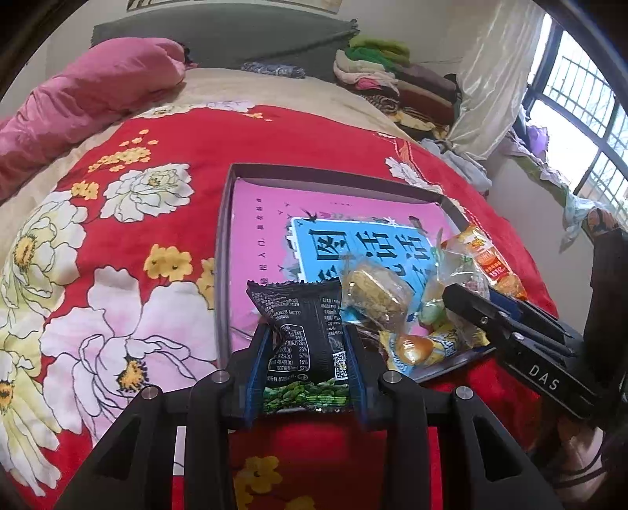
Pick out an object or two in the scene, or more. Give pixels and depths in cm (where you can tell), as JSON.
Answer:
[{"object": "grey box", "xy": [224, 250]}, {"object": "black snack packet", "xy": [304, 334], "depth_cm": 10.3}]

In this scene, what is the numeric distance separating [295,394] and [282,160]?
1.002 ft

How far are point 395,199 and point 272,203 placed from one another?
17.0cm

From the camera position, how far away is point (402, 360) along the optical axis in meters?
0.143

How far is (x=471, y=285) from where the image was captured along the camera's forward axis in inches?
6.06

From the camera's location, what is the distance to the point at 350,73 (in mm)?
1263

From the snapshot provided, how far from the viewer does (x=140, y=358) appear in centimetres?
11.8

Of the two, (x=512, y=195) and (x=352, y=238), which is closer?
(x=352, y=238)

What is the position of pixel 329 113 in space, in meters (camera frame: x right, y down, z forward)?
(0.062, -0.468, 0.618)

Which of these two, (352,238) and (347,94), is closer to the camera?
(352,238)

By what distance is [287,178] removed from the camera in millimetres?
257

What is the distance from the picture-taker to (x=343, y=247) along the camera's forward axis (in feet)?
0.743

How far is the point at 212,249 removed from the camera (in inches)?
7.23

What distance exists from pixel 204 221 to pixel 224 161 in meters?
0.126

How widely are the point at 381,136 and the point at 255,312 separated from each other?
1.911 ft

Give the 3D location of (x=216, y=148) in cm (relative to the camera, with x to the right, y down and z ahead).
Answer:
(-13.0, -16.9, 29.4)

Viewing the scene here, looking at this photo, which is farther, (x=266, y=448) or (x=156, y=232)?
(x=156, y=232)

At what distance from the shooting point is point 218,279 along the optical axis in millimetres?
143
